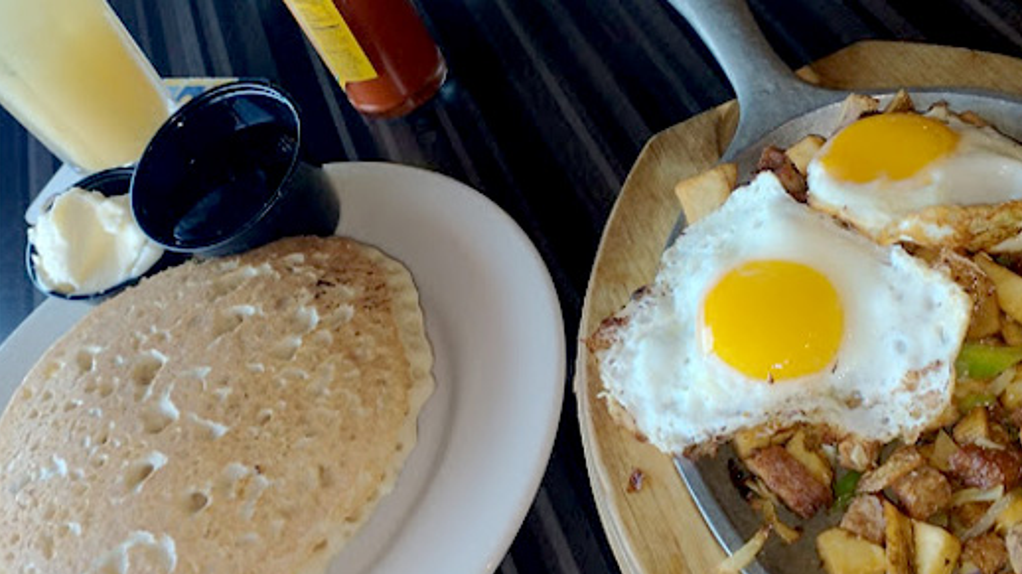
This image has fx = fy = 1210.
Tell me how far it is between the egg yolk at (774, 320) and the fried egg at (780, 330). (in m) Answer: 0.004
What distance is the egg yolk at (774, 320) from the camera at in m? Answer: 0.351
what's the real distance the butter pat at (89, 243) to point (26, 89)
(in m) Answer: 0.098
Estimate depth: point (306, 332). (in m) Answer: 0.382
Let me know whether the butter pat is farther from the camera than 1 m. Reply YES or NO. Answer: NO
